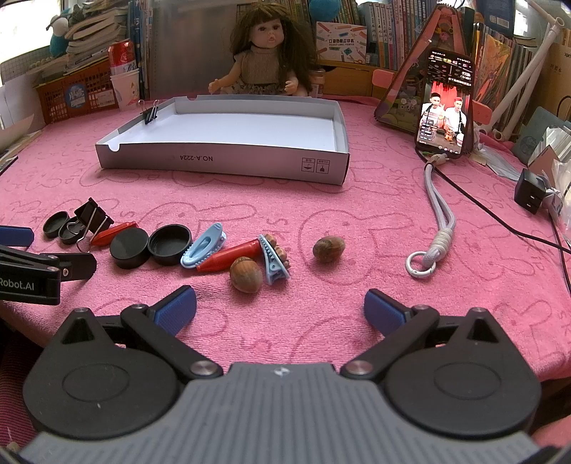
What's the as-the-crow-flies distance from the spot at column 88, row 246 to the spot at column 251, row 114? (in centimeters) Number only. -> 34.7
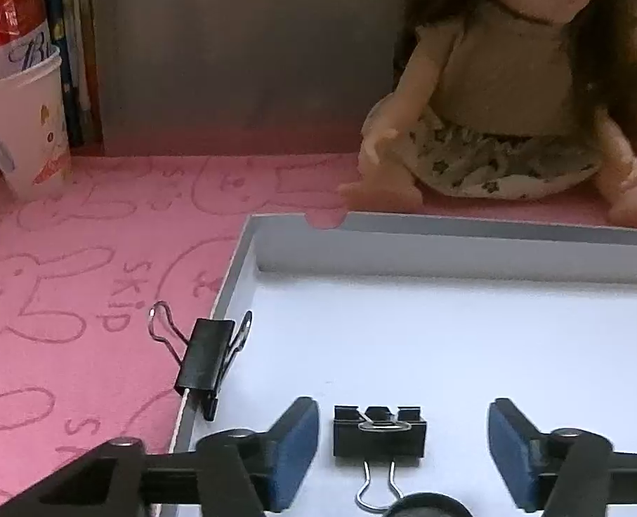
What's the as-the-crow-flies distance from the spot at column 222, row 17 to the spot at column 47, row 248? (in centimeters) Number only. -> 20.6
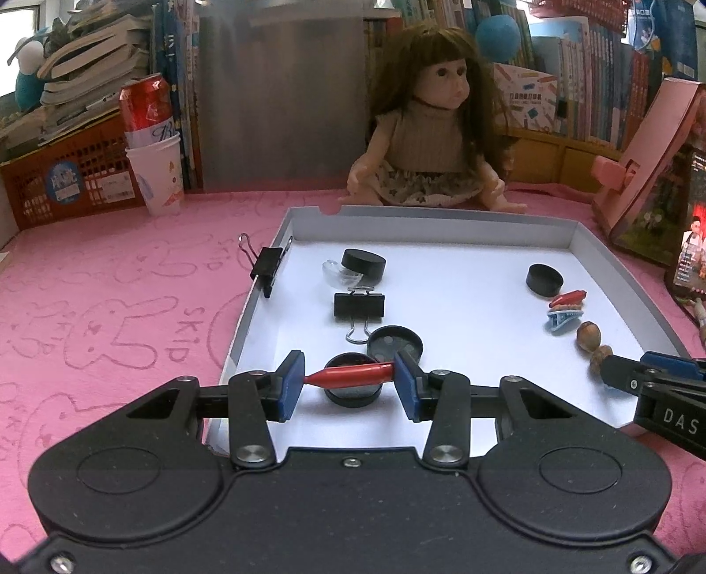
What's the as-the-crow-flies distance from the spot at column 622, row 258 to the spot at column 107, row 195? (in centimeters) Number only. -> 72.9
